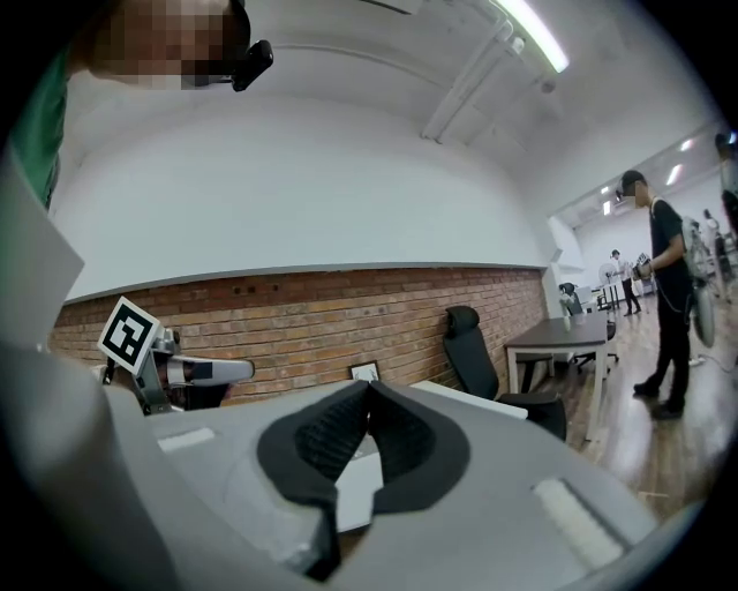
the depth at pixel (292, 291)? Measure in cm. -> About 82.1 centimeters
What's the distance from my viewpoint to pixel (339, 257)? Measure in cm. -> About 78.8 centimeters
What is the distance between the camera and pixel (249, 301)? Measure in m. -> About 0.741 meters
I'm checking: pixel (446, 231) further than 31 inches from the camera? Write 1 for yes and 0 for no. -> 1
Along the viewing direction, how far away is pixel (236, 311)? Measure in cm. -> About 71.1 centimeters
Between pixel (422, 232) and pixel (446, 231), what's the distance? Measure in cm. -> About 22.2 centimeters
